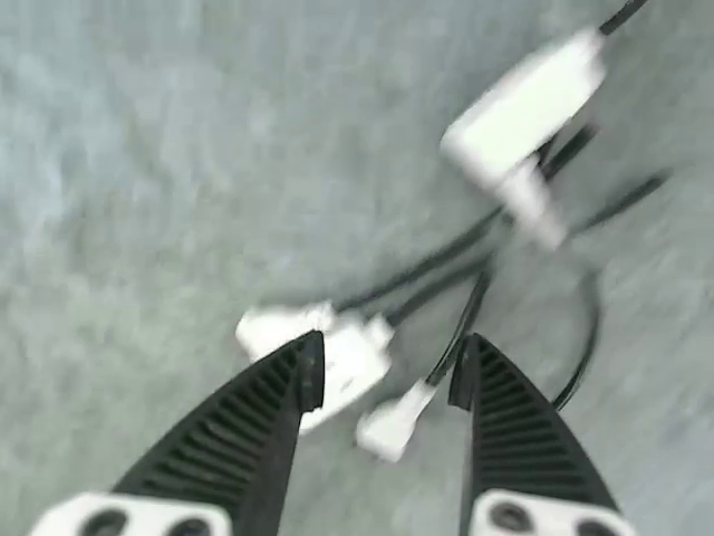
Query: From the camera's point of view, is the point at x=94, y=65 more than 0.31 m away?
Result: Nope
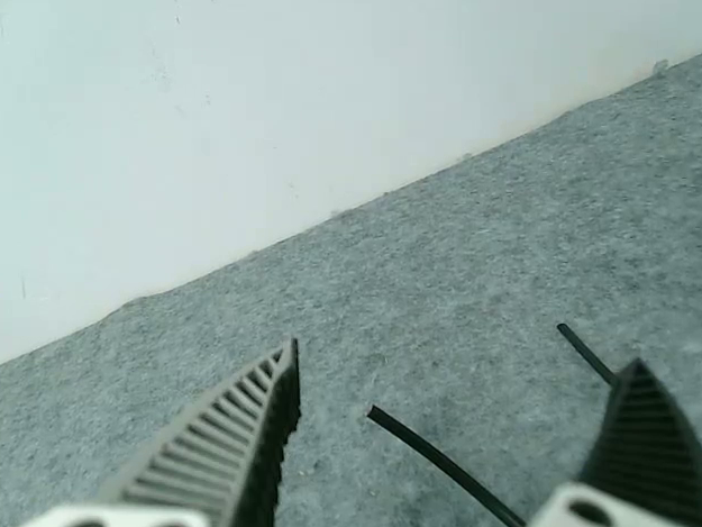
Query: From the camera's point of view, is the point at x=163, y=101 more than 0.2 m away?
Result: Yep
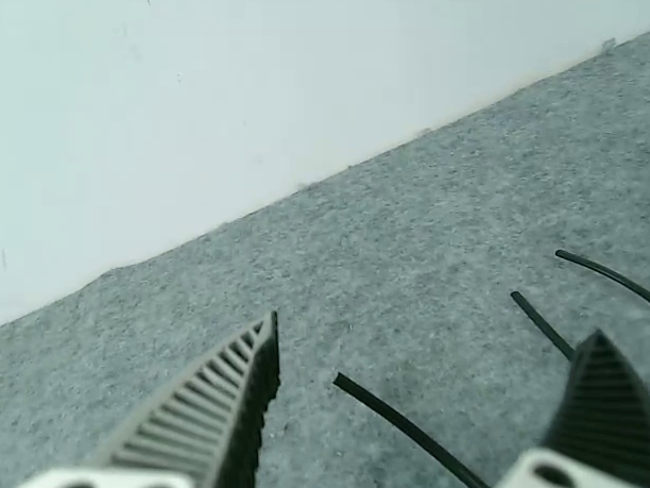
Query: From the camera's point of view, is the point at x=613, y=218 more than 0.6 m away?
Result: Nope
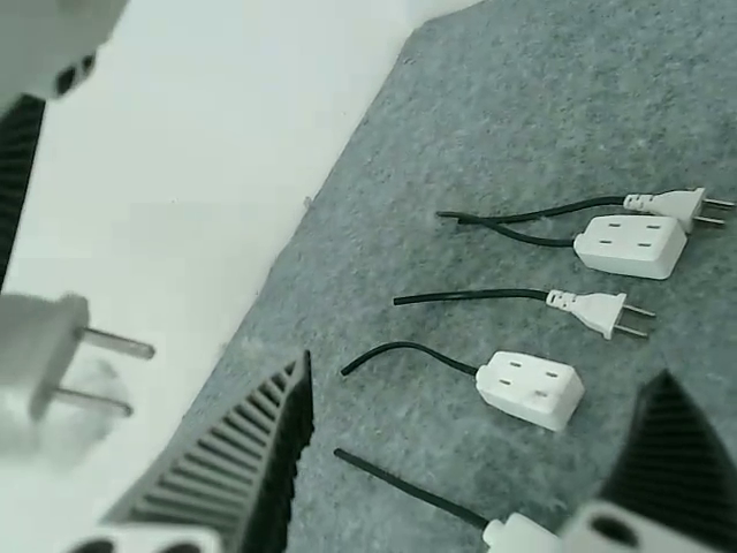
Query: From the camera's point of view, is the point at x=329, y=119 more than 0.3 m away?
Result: Yep
